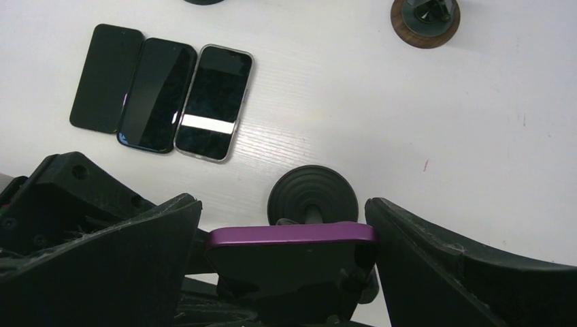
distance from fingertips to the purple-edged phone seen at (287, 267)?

38 mm

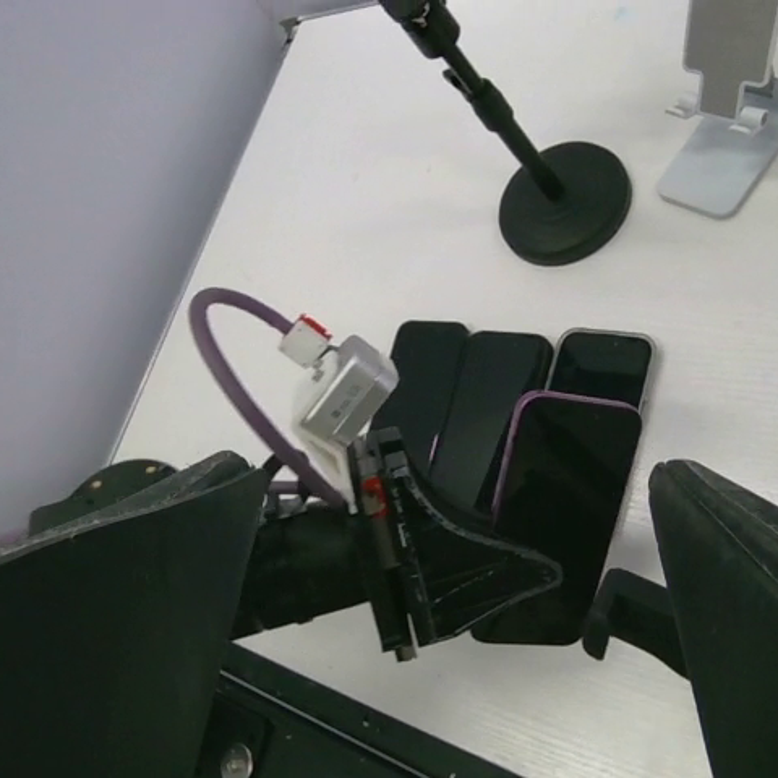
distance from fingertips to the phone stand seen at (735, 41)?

427 mm

